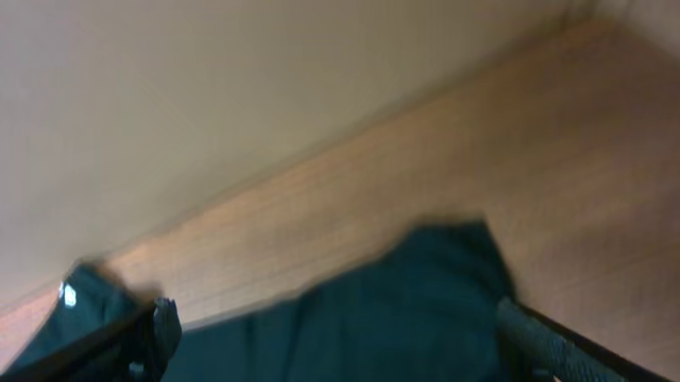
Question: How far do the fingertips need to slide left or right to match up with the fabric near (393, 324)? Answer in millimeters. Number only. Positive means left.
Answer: -44

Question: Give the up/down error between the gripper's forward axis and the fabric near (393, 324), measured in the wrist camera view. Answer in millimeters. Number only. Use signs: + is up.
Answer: -139

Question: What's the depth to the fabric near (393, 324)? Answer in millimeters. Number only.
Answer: 272

